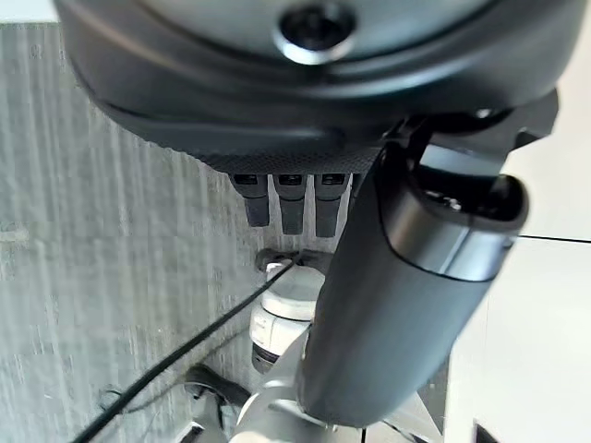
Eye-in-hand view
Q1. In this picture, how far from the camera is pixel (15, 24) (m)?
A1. roughly 0.515 m

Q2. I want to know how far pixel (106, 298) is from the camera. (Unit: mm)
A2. roughly 600 mm

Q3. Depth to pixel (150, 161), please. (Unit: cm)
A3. roughly 57.1 cm

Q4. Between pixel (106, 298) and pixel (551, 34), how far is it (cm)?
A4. roughly 75.1 cm

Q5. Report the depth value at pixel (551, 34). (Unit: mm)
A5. roughly 39 mm

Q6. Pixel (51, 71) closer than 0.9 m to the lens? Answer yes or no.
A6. yes

